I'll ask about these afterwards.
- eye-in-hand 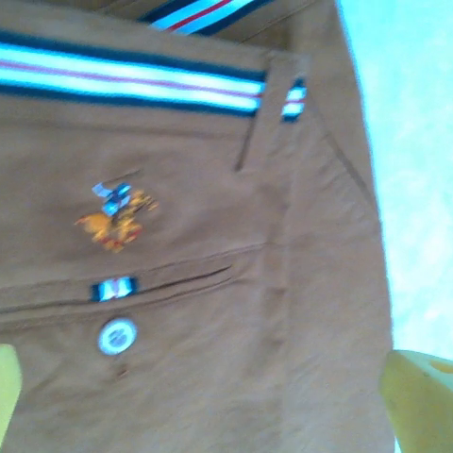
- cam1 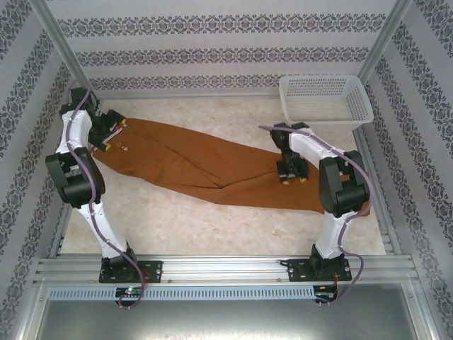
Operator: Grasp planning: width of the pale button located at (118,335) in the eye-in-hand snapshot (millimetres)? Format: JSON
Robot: {"answer_mm": 17}
